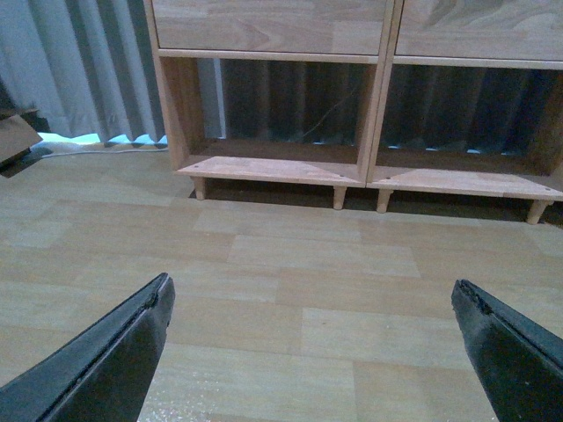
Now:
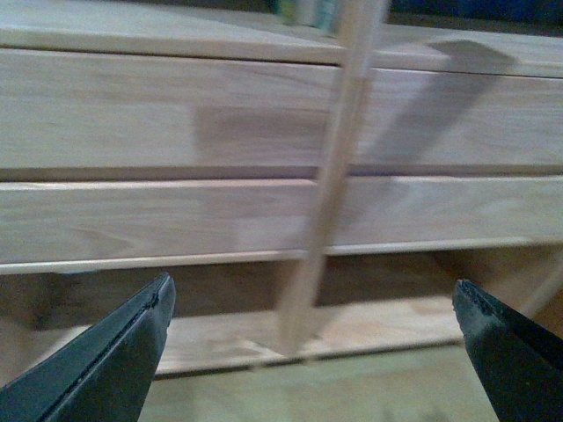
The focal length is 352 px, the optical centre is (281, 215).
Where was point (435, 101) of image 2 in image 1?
out of view
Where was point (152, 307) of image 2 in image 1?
on the gripper
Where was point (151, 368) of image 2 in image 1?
on the gripper
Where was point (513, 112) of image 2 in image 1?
out of view
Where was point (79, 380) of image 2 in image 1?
on the gripper
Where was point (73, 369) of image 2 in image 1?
on the gripper
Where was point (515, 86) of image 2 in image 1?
out of view
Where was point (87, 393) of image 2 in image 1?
on the gripper
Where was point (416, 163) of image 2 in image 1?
out of view
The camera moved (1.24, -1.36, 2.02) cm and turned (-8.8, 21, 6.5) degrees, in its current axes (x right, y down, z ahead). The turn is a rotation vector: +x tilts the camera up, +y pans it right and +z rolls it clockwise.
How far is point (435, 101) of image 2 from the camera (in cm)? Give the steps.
In image 1: out of view, so can't triangulate
Estimated depth ≈ 45.4 cm
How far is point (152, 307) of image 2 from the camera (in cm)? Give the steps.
In image 1: it moves with the camera, so can't triangulate
Estimated depth ≈ 8.6 cm
